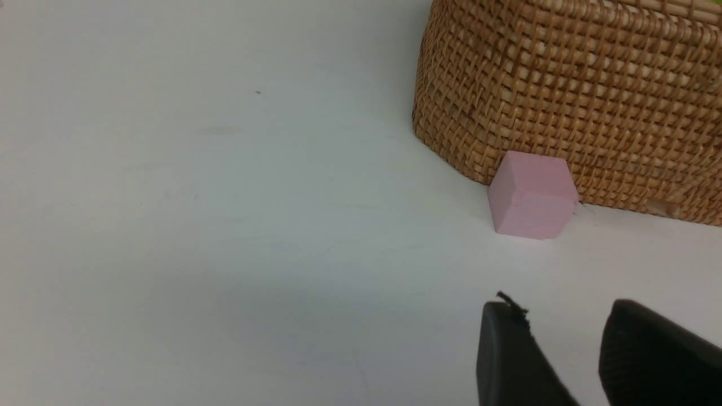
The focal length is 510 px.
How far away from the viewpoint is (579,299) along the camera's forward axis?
27.5 centimetres

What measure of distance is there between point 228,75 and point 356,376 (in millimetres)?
245

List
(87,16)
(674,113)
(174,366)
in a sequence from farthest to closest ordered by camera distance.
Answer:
(87,16), (674,113), (174,366)

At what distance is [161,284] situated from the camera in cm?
23.5

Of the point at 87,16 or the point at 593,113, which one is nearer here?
the point at 593,113

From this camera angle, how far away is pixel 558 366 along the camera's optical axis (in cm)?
24.2

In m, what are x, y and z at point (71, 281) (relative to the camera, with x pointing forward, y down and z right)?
(0.227, 0.032, -0.129)

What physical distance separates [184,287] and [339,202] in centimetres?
9.9

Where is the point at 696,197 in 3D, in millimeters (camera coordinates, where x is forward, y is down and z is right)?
(323, -8, 210)

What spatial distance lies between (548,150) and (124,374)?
9.81 inches

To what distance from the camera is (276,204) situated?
0.28 meters

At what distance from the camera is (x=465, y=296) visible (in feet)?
0.86

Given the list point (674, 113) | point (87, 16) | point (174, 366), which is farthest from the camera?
point (87, 16)

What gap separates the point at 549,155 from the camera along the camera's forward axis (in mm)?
306

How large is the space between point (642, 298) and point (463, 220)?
0.11m

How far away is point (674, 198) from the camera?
0.33 m

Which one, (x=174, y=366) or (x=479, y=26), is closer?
(x=174, y=366)

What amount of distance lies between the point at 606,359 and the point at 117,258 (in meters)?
0.21

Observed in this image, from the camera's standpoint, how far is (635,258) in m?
0.31

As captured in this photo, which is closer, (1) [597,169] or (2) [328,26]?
(1) [597,169]

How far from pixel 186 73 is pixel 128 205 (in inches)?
5.33

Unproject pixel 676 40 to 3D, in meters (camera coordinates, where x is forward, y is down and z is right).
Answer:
(0.256, -0.085, 0.157)

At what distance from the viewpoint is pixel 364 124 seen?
0.36 m
